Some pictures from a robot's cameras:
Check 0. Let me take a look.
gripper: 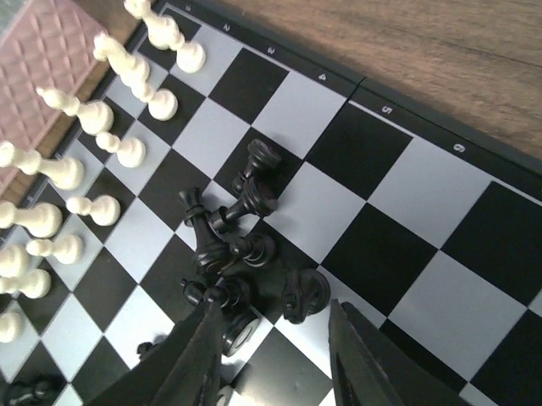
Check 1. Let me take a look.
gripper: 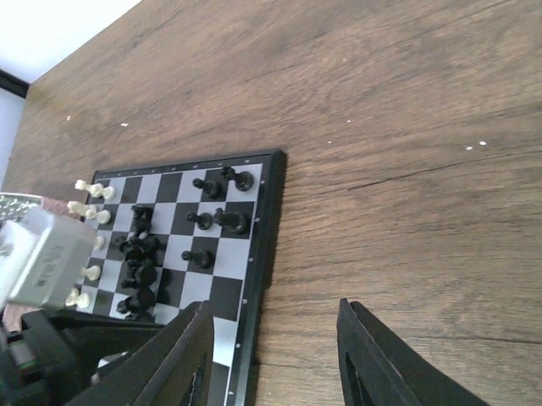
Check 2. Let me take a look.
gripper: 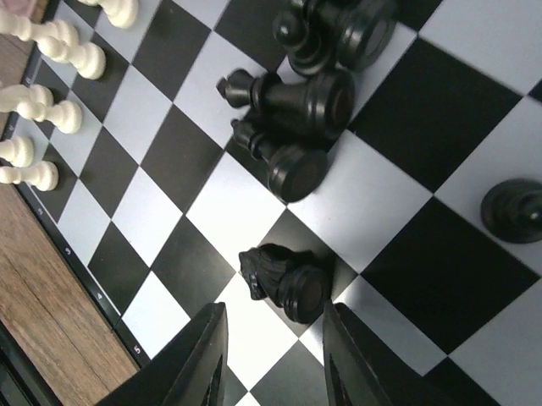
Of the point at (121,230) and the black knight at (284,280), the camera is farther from the point at (121,230).
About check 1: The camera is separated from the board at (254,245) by ten inches.
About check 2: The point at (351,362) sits three inches from the camera.
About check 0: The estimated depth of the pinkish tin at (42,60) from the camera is eight inches.
